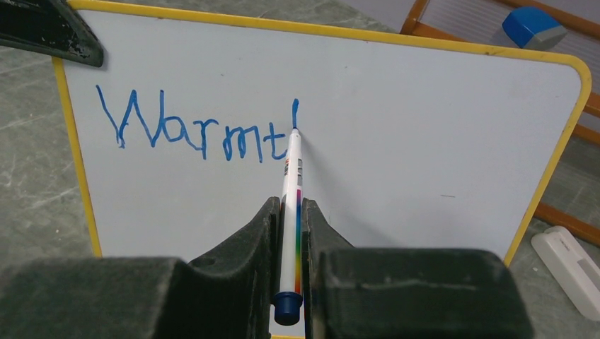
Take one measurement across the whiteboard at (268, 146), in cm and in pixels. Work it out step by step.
Physical size ≈ 34.2 cm
Endpoints: (67, 125), (549, 177)
Size in the image = sqrt((549 - 67)^2 + (177 - 125)^2) = 485 px
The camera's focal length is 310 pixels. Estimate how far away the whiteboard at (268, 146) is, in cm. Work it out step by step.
Distance = focal length * physical size / size in the image = 310 * 34.2 / 485 = 21.9 cm
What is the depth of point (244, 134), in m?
0.213
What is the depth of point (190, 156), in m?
0.220
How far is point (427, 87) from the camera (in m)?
0.197
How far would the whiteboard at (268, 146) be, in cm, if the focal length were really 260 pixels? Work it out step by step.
Distance = focal length * physical size / size in the image = 260 * 34.2 / 485 = 18.3 cm
